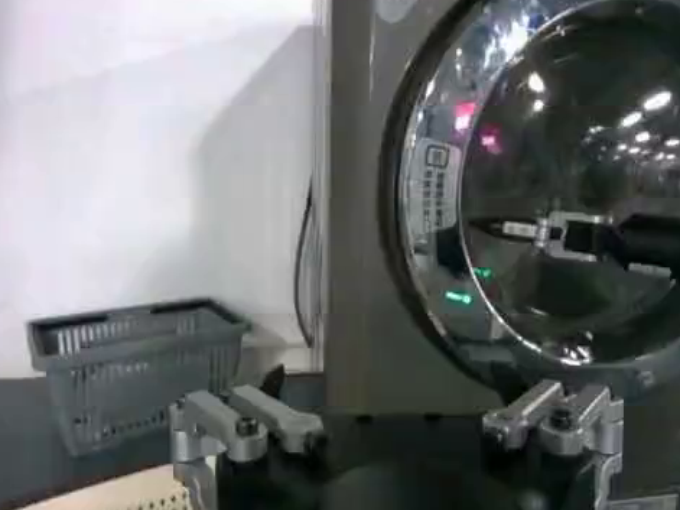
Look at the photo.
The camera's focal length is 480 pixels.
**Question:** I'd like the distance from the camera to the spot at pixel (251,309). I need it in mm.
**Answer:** Roughly 1228mm.

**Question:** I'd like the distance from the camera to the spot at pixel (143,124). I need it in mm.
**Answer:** Roughly 1182mm.

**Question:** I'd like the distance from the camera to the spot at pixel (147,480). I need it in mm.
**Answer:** Roughly 560mm.

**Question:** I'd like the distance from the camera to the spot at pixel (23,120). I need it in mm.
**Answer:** Roughly 1155mm.

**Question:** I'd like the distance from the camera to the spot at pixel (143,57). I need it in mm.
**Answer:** Roughly 1172mm.

